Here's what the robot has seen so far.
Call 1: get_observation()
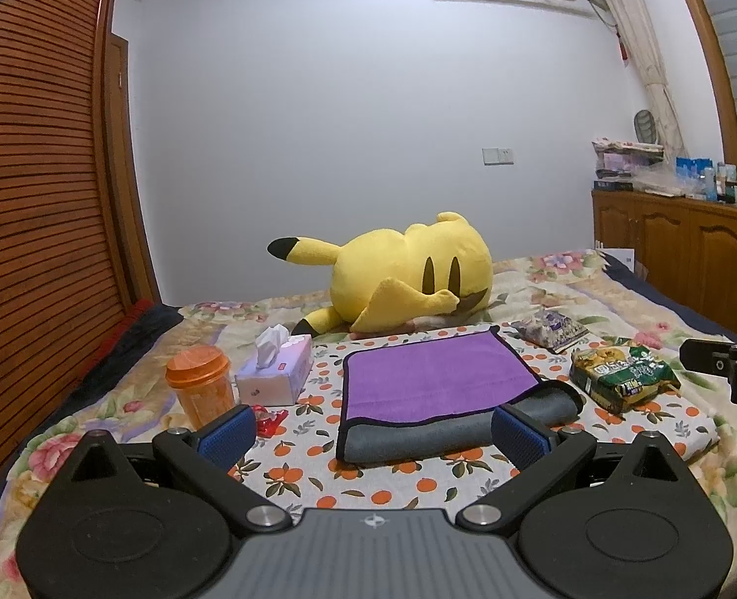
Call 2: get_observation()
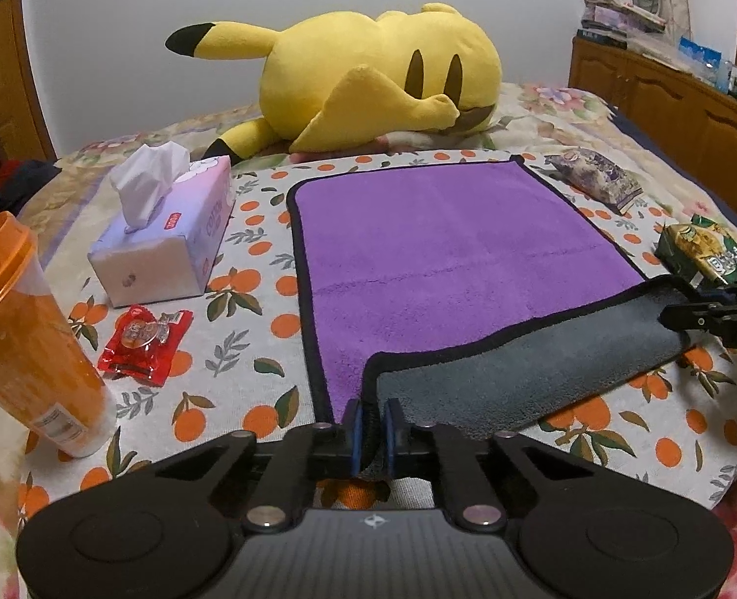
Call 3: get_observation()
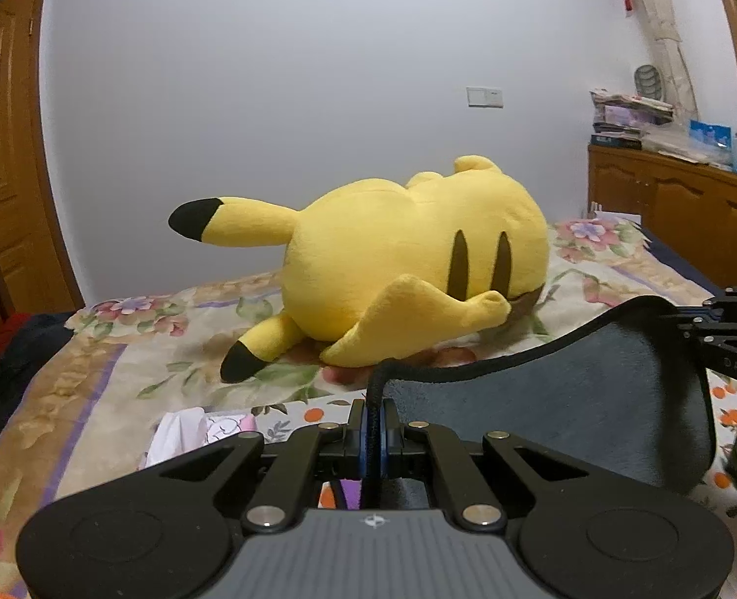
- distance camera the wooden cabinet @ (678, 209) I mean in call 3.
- 1.04 m
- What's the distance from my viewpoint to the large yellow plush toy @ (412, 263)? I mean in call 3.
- 0.44 m
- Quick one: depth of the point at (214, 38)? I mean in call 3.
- 1.10 m
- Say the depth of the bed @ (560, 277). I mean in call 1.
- 1.04 m
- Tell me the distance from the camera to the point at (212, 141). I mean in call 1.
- 1.72 m
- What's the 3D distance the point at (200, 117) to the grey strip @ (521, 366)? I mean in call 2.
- 0.88 m
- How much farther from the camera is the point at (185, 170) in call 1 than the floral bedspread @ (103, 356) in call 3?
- 1.26 m
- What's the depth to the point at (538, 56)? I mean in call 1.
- 1.59 m
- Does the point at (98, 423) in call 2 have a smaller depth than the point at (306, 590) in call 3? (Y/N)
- N
